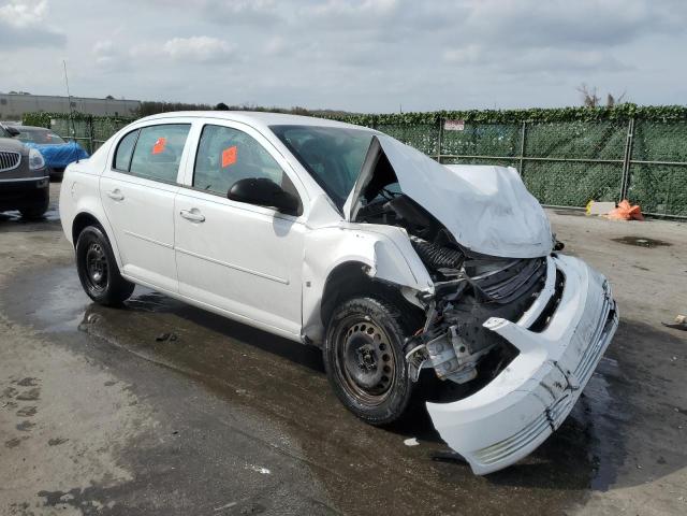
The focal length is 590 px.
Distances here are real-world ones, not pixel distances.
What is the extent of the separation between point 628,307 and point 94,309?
5279 millimetres

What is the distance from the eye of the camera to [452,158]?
15.3 m

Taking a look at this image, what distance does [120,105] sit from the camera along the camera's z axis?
174ft

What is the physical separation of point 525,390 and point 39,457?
8.40 ft

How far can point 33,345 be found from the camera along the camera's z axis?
474 centimetres

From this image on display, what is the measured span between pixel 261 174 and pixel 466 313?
175cm

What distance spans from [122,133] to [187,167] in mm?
1273

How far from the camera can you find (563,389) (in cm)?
291

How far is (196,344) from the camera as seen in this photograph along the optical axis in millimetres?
4773

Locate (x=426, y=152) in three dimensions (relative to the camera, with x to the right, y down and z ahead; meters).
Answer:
(2.23, -2.84, 15.81)

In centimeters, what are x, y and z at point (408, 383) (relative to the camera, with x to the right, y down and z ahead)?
(35, 68, 318)

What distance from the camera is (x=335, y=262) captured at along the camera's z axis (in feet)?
11.3

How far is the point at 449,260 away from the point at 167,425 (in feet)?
6.33

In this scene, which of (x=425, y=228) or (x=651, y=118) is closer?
(x=425, y=228)

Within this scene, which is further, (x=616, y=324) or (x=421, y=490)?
(x=616, y=324)

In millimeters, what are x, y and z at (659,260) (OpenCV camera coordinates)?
(4469, 38, 8320)

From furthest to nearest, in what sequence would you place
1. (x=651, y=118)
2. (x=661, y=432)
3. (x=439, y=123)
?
(x=439, y=123)
(x=651, y=118)
(x=661, y=432)

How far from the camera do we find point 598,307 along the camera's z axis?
3613mm

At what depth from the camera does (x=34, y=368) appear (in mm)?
4305

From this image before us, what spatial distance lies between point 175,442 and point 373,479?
1.15 m

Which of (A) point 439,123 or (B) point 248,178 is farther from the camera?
(A) point 439,123

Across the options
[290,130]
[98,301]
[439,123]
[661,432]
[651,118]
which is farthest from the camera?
[439,123]

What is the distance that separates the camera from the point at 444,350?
305 centimetres
